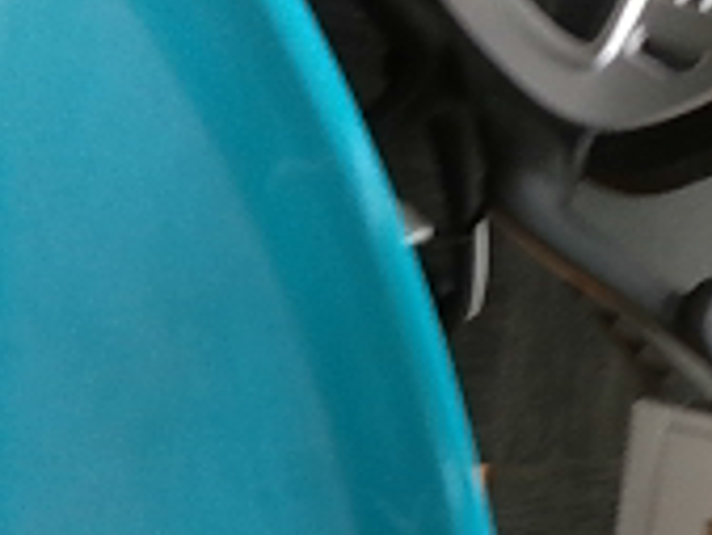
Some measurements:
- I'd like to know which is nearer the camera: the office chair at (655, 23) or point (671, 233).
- The closer one is the office chair at (655, 23).
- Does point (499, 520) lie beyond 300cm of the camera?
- No
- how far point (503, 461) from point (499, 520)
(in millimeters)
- That's roughly 90mm.
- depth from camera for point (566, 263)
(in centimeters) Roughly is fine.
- Depth: 96cm.
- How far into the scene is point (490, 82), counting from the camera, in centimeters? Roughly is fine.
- 96cm or so.
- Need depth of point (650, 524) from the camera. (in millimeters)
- Roughly 2000mm.
